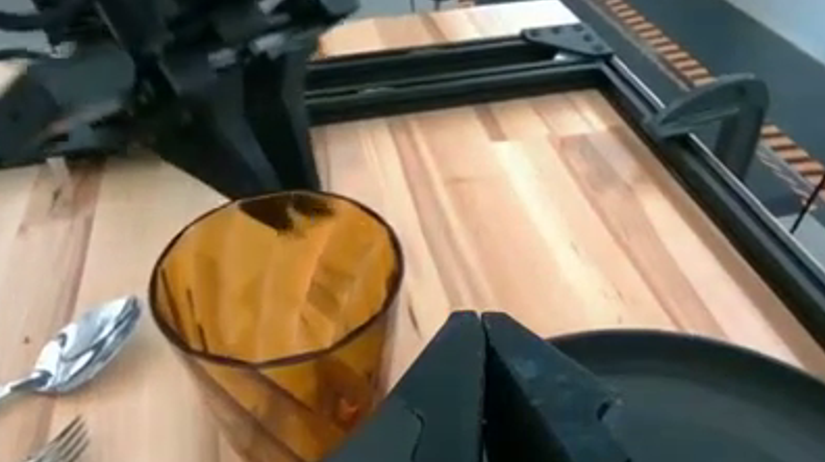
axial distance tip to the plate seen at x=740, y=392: 7 in.
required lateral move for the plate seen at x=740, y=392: Right.
